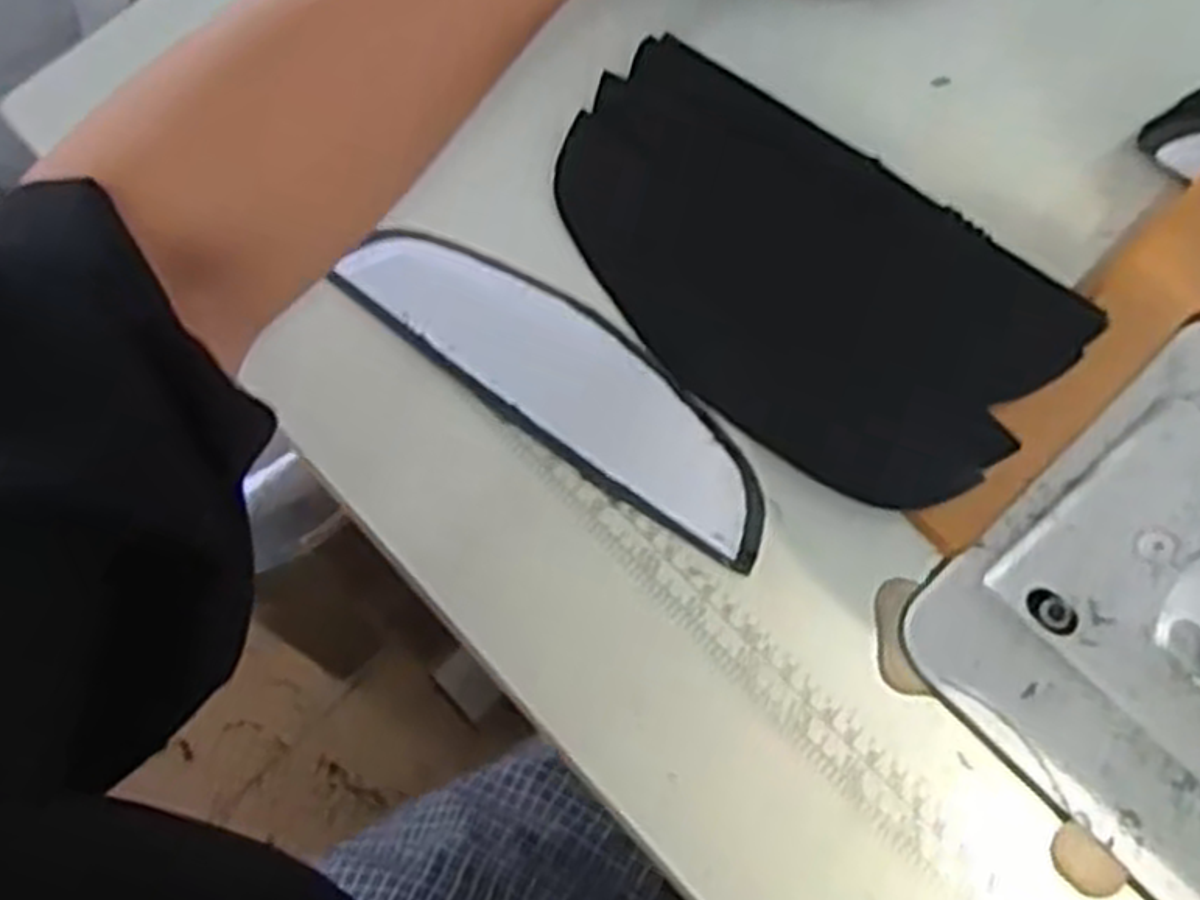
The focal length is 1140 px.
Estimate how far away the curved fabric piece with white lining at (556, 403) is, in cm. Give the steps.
Endpoints: (362, 243), (764, 536)
Actual size ≈ 20.4 cm
Size in the image = sqrt((764 - 362)^2 + (536 - 243)^2) = 497 px
Distance = focal length * actual size / size in the image = 1140 * 20.4 / 497 = 46.8 cm
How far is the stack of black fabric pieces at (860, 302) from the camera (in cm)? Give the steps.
Endpoints: (563, 141), (1018, 446)
Actual size ≈ 22.3 cm
Size in the image = sqrt((1018 - 563)^2 + (446 - 141)^2) = 548 px
Distance = focal length * actual size / size in the image = 1140 * 22.3 / 548 = 46.4 cm
